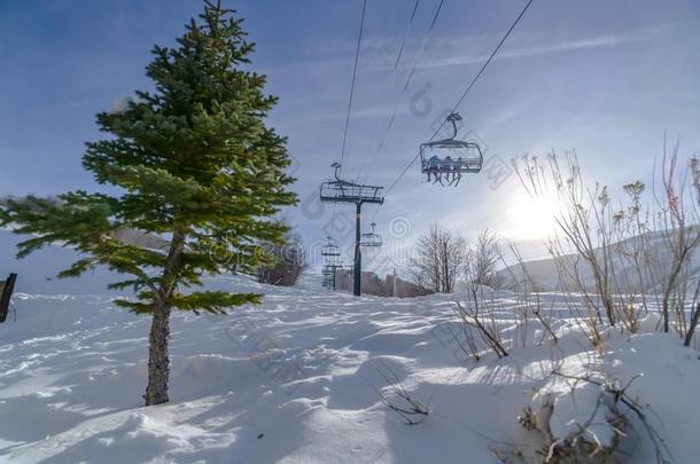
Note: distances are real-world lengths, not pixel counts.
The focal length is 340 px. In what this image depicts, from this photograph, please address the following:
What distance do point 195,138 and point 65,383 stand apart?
4252mm

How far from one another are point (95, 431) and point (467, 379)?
336 centimetres

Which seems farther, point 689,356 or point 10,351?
point 10,351

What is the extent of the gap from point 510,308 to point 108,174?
245 inches

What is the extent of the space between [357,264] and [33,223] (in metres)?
14.1

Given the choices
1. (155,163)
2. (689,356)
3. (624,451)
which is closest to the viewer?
(624,451)

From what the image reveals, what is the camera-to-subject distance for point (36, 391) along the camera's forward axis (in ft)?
15.0

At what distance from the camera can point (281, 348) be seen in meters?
5.74

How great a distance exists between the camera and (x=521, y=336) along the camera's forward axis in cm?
375

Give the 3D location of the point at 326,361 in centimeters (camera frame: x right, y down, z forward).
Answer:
(-32, 176, 459)

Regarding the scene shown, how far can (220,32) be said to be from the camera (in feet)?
14.6

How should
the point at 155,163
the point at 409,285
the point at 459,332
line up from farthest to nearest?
1. the point at 409,285
2. the point at 459,332
3. the point at 155,163

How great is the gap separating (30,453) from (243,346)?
3.65 metres

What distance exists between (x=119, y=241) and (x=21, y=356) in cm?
537

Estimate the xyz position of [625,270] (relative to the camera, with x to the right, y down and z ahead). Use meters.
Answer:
(2.70, 0.38, 3.31)

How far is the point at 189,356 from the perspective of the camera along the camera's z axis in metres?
5.75

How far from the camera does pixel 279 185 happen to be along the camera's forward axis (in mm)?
3789

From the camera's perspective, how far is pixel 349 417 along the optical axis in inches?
110

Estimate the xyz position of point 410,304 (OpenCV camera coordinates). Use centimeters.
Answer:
(163, 195, 912)

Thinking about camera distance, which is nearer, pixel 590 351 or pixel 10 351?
pixel 590 351

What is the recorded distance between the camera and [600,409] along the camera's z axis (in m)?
2.01

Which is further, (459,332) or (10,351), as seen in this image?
(10,351)

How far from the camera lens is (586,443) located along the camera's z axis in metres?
1.90
